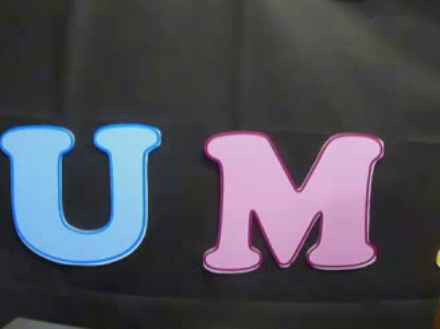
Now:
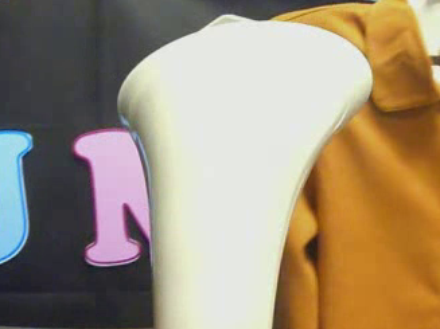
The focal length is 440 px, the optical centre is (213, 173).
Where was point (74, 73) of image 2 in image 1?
[210, 70]
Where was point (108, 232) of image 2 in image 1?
[231, 239]
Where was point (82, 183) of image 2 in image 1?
[211, 185]
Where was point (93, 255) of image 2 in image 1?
[212, 261]
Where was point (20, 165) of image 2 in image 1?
[146, 162]
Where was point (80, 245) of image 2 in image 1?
[199, 249]
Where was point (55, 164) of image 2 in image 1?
[184, 163]
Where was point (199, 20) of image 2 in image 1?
[341, 28]
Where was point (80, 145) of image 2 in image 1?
[212, 146]
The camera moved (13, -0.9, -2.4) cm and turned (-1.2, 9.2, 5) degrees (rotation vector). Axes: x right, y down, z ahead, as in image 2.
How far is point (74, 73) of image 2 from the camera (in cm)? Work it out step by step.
Same point in image 1: (210, 70)
Lens distortion: too large to triangulate
Estimated depth ≈ 85.5 cm
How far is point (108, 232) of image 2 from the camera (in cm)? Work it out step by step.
Same point in image 1: (231, 239)
Lens distortion: too large to triangulate
Estimated depth ≈ 87.2 cm
